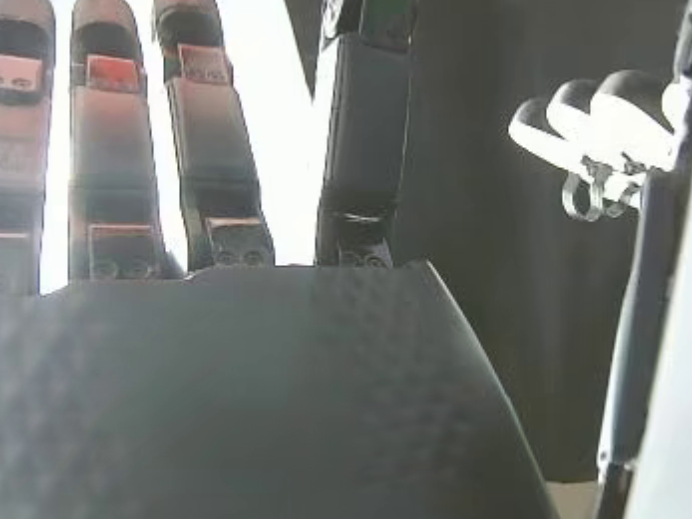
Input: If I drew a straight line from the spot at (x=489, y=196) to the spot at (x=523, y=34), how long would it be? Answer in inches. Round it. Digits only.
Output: 7
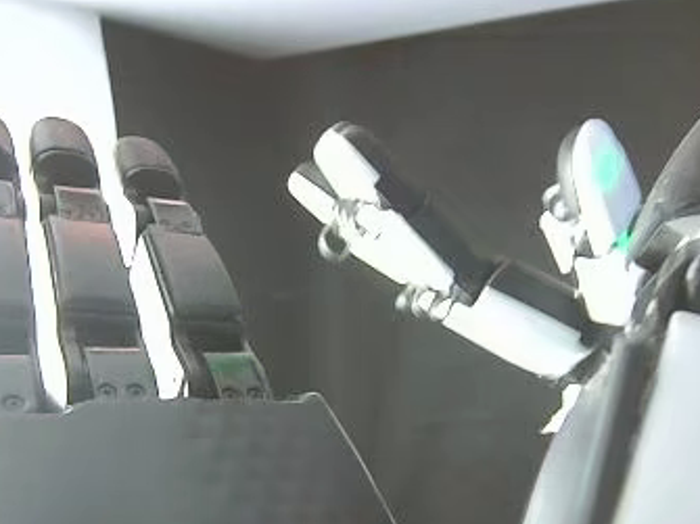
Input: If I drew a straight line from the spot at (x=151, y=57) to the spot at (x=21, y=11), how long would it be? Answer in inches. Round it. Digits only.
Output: 6
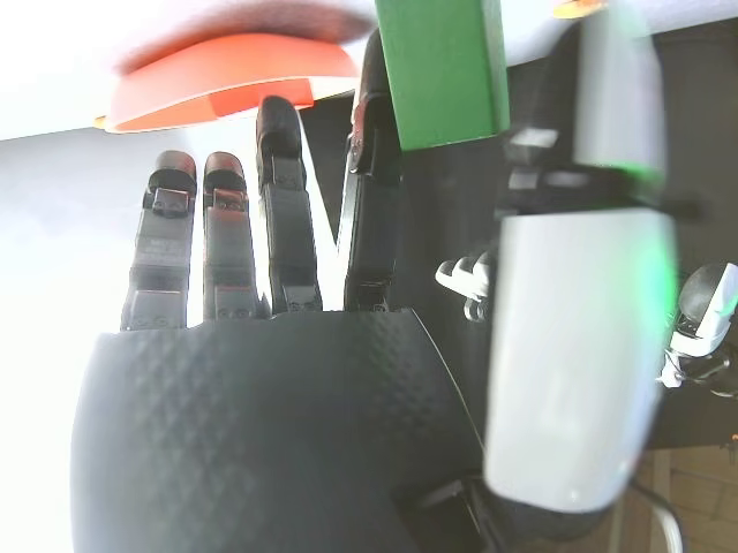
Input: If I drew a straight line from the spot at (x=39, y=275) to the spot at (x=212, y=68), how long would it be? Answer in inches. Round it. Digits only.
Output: 13
